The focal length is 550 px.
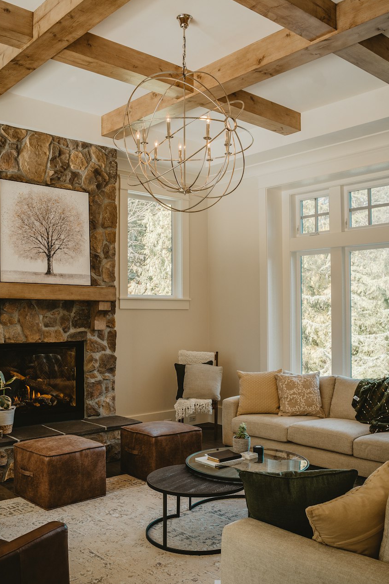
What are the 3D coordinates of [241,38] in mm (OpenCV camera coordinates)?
(317, -1701, 3688)

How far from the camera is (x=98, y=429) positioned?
15.6 feet

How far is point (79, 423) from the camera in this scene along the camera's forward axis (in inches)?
196

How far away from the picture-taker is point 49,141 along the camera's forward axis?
16.2 feet

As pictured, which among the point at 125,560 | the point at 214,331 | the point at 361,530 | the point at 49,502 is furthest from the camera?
the point at 214,331

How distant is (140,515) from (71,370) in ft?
6.59

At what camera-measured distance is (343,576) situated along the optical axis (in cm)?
175

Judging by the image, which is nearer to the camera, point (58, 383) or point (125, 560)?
point (125, 560)

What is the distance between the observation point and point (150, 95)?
15.1 ft

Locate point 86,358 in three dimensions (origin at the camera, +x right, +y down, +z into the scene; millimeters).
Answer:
(-1040, 639, 5251)

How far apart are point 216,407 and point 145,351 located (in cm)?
99

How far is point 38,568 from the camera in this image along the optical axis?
2.00m

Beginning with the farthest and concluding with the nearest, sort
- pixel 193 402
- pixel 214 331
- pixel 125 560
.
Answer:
pixel 214 331
pixel 193 402
pixel 125 560

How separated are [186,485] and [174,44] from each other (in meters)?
2.87

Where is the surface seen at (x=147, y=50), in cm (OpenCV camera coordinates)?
(-33, -170, 386)

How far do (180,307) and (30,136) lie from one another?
2.59 m

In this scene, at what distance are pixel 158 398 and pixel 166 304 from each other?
1059mm

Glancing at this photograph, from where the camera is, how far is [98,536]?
10.7 feet

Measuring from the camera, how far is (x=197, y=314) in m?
6.65

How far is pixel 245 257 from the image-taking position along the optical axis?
20.6 ft

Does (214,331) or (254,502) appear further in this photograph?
(214,331)

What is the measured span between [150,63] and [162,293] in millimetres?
2997

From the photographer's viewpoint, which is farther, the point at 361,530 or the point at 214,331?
the point at 214,331
